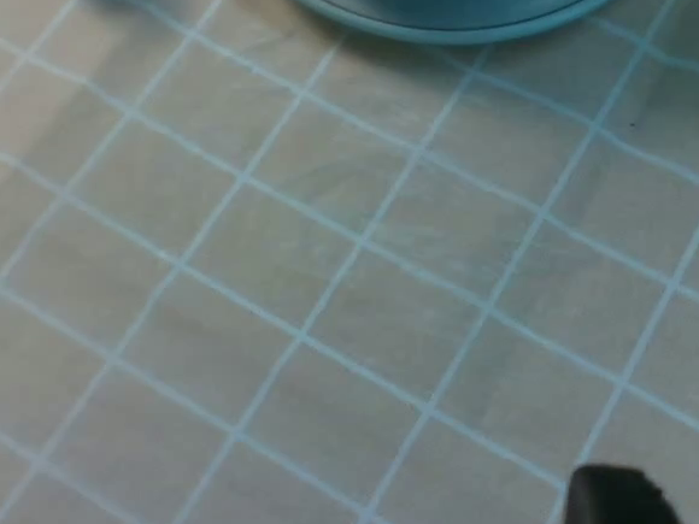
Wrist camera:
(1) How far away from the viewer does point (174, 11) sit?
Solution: 40.3 cm
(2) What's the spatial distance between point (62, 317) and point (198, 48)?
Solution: 11.2 cm
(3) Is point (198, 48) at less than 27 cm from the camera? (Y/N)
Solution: N
